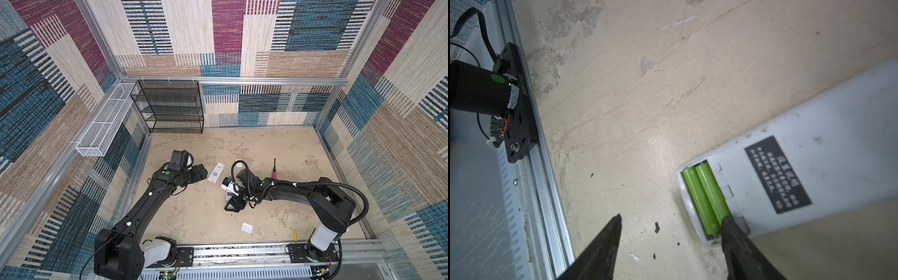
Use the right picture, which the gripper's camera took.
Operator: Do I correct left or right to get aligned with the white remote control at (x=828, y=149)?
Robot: Right
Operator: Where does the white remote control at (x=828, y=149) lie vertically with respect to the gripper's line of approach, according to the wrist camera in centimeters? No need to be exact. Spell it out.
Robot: Up: five centimetres
